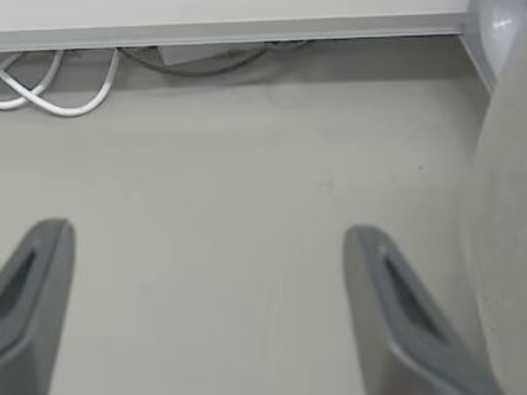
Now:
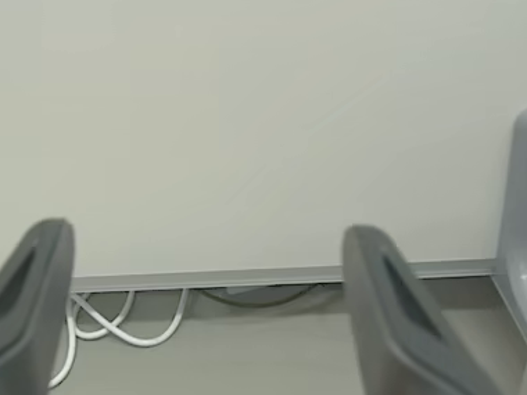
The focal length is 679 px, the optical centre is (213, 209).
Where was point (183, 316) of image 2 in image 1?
[113, 85]
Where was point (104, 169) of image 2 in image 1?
out of view
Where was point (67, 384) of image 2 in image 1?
out of view
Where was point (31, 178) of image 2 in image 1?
out of view
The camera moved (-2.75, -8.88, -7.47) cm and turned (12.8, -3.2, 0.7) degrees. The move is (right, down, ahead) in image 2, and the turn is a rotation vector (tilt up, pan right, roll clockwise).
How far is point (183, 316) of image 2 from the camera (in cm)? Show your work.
In image 1: (113, 85)
Lens distortion: small
Without the rotation = (113, 85) rotated by (-12.8, 3.2, -0.7) degrees = (152, 239)
Disparity in y = 239 - 316 = -77 px
Pixels from centre = 239 - 209 = 30 px
Depth = (focal length * move down - pixels from centre * move ahead) / disparity = (679 * (-8.88) - 30 * (-7.47)) / (-77) = (-6029.52 - (-224.1)) / (-77) = -5805.42 / (-77) = 75.4 cm
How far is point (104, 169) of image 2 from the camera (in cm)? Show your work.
In image 1: out of view, so can't triangulate
Estimated depth: about 63.7 cm
